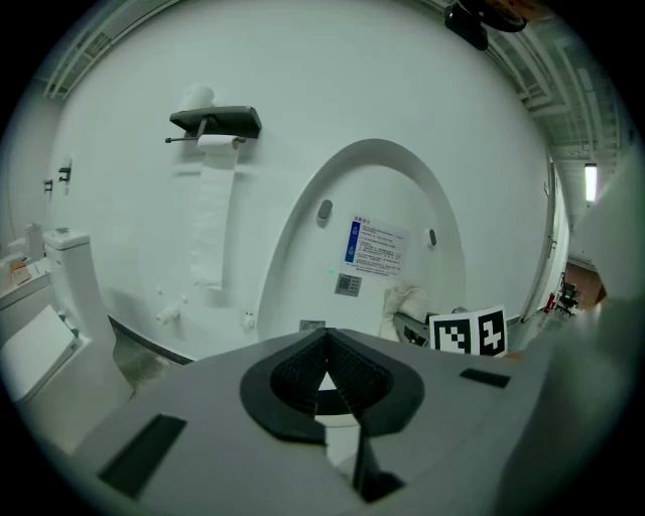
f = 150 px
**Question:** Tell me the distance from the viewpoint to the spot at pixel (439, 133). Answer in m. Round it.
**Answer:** 0.36 meters

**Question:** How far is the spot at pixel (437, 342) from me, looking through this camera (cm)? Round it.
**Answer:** 15 centimeters

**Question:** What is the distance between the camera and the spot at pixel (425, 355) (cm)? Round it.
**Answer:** 6 centimeters

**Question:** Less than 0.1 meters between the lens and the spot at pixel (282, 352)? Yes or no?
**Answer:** yes

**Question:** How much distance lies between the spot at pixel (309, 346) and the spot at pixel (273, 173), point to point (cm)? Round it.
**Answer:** 31 centimeters

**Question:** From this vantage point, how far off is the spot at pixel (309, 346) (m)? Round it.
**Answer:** 0.08 meters

